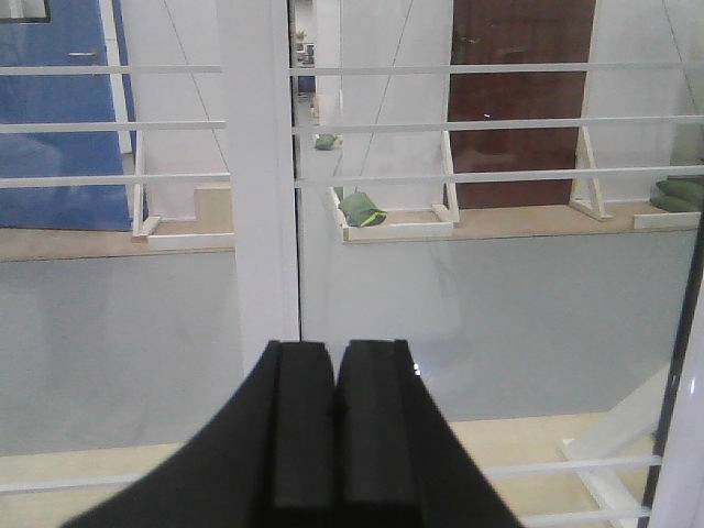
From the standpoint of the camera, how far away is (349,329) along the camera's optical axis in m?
0.651

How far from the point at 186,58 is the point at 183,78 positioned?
0.066ft

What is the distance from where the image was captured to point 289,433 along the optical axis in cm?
8.4

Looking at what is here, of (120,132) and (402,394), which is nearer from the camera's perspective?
(402,394)

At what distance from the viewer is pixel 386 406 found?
8.9 cm

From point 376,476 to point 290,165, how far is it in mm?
490

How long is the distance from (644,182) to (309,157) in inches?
15.36

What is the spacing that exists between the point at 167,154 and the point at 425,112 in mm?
276

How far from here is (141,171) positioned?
0.585 meters

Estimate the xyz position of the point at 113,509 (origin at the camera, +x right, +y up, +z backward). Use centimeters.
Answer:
(-2.6, -3.1, -6.3)

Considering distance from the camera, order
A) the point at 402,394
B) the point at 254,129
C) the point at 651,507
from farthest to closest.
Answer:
1. the point at 651,507
2. the point at 254,129
3. the point at 402,394

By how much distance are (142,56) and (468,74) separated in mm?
334

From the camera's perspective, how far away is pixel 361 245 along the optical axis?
0.616 m

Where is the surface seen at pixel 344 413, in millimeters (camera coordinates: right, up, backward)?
(1, -28, -88)

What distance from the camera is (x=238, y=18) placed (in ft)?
1.641

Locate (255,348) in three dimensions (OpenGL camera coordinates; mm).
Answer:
(-96, -120, -613)

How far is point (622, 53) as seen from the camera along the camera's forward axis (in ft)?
1.940

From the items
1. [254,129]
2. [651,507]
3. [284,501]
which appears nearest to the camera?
[284,501]

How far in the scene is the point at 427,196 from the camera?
2.002 feet

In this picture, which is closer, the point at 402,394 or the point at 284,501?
the point at 284,501

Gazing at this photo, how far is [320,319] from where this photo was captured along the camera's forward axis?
640mm

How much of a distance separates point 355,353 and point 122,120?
21.49 inches

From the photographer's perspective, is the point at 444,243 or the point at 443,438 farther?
the point at 444,243
